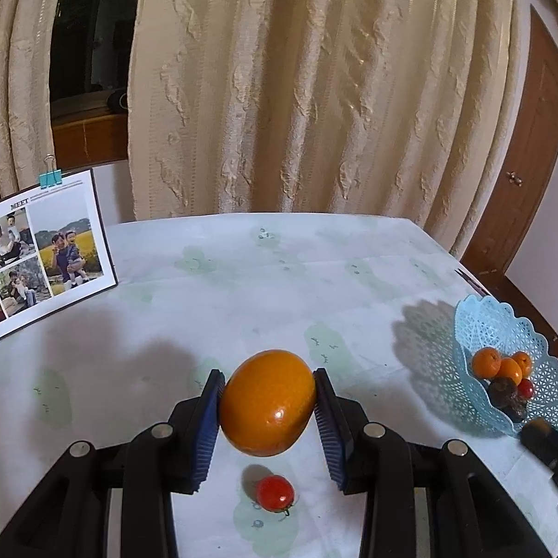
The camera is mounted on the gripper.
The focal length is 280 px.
Order the large orange fruit @ (267,404) and the half-hidden small fruit @ (487,361) by distance to the camera: which is closest? -> The large orange fruit
distance from camera to the red tomato @ (274,492)? A rough figure will do. Spell it out. -> Sixteen centimetres
What is the Euclidean distance between the large orange fruit @ (267,404) and the light blue lattice basket @ (484,321)? A rough figure will do. Spell it out. -> Thirty-six centimetres
Could a parallel gripper set to 7.3 centimetres close around the large orange fruit @ (267,404)? (Y/N) -> Y
